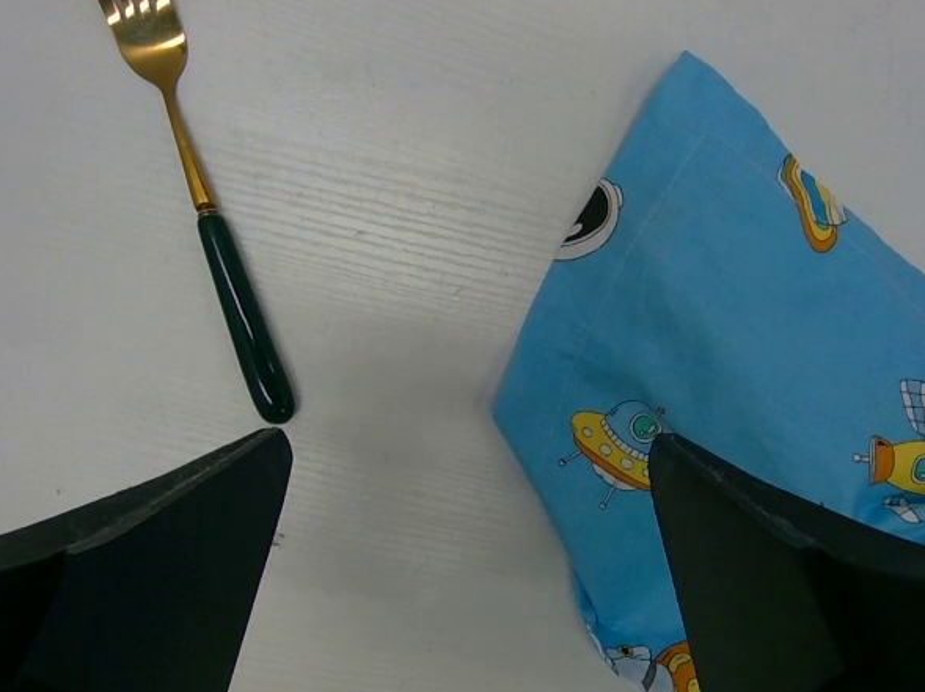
Scanning the photo from its right edge to its left, does the centre come after or before the dark green handle?
Answer:
before
From the camera's perspective, should a hand pushing the dark green handle sideways toward the gripper start on its left or right side?
Answer:
left
